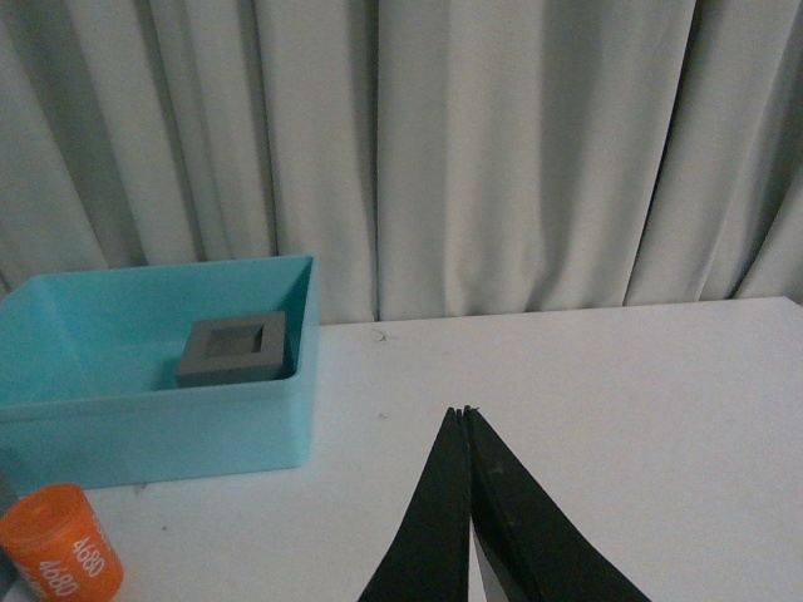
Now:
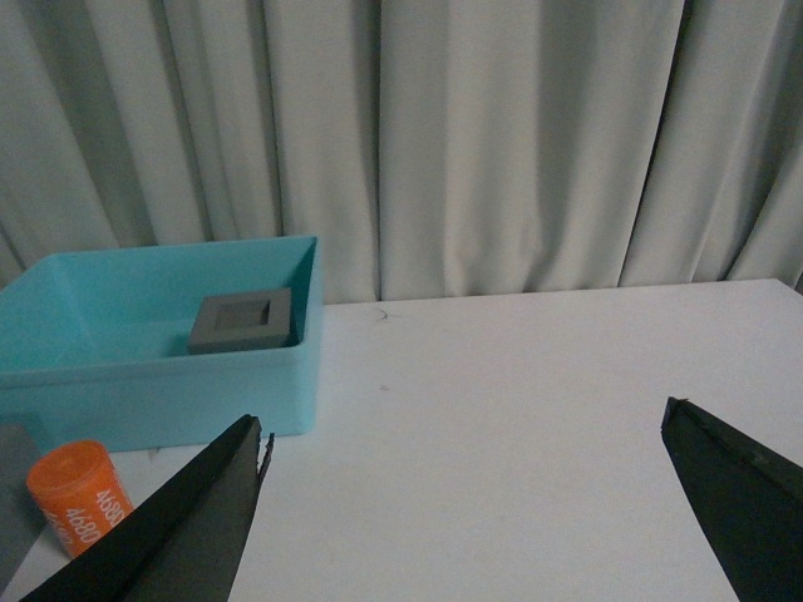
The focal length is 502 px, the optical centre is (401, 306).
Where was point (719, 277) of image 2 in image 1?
[727, 295]
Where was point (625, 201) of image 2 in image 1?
[632, 217]
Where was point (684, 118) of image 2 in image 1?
[693, 132]
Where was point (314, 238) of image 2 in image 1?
[309, 258]
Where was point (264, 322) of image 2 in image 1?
[256, 350]
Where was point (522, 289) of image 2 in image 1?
[525, 308]
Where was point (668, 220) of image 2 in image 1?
[675, 236]
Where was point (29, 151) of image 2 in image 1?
[12, 168]
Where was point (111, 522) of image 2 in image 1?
[89, 572]
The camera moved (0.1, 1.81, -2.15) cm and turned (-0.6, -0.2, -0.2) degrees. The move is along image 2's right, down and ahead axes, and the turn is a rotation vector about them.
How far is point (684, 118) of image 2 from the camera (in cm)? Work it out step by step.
Match in image 1: (693, 132)
Lens distortion: small
With the camera's turn undone = (693, 132) rotated by (0.6, 0.2, 0.2) degrees = (697, 127)
Parallax in x = 697 - 684 = 13 px
Pixels from centre = 697 - 401 = 296 px
Depth = (focal length * move right - pixels from centre * move ahead) / parallax = (502 * 0.1 - 296 * (-2.15)) / 13 = (50.2 - (-636.4)) / 13 = 686.6 / 13 = 52.8 cm
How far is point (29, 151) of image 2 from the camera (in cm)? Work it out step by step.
Match in image 1: (12, 168)
Lens distortion: small
With the camera's turn undone = (12, 168) rotated by (0.6, 0.2, 0.2) degrees = (14, 161)
Parallax in x = 14 - 29 = -15 px
Pixels from centre = 14 - 401 = -387 px
Depth = (focal length * move right - pixels from centre * move ahead) / parallax = (502 * 0.1 - (-387) * (-2.15)) / (-15) = (50.2 - 832.05) / (-15) = -781.85 / (-15) = 52.1 cm
